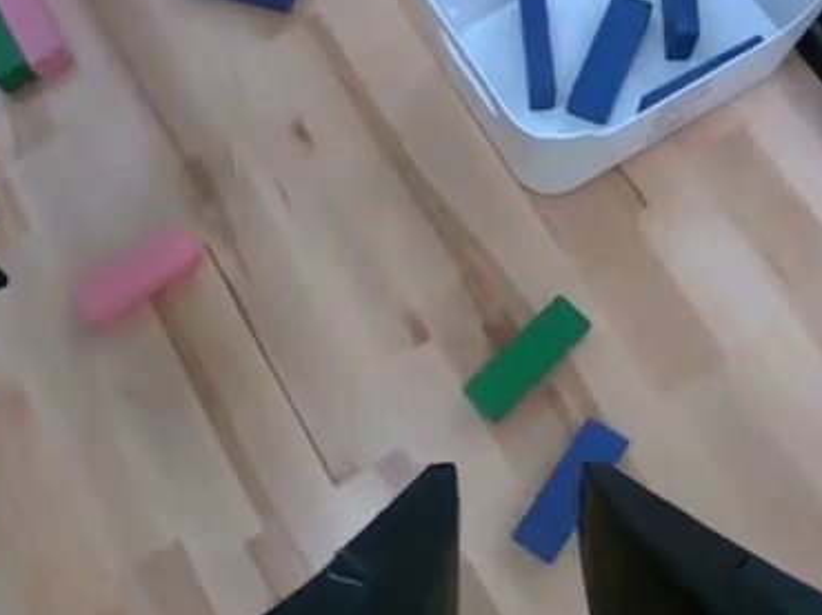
Prompt: If the gripper moved a little to the right in this view, would it get closer to the green block near (560, 325)?
Response: yes

Prompt: Using top-left origin pixel coordinates, which of the green block near (560, 325) or the blue block near (549, 536) has the minimum vertical coordinate?
Response: the green block

Prompt: If a curtain were drawn across the photo starting from the right edge, would the blue block near (549, 536) be hidden before the centre is?
Response: yes

Prompt: If this photo were flipped top to bottom, which half would the part of the white bin near (560, 149) appear in, right or left?
Response: right

Prompt: If the gripper is at the image centre, which way, right or left, must it move in the image to reach the white bin near (560, 149)?
Response: right

Prompt: With a dark bar growing down from the image's top, would the blue block near (549, 536) stay uncovered longer than the green block near (560, 325)?
Response: yes

